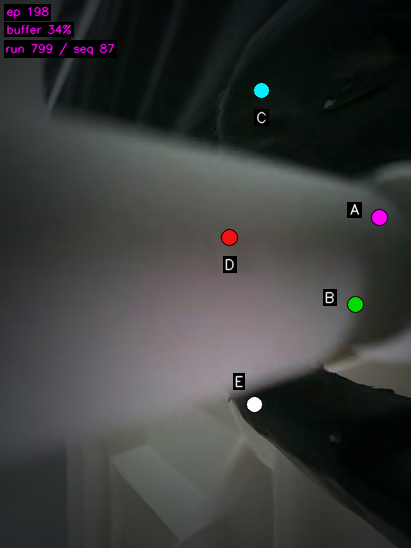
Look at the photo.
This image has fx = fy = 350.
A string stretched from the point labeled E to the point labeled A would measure 4 cm.
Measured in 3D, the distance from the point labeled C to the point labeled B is 4 cm.
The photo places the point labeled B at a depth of 6 cm.
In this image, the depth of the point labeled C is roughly 7 cm.
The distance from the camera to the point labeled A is 6 cm.
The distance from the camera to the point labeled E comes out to 7 cm.
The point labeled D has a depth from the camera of 6 cm.
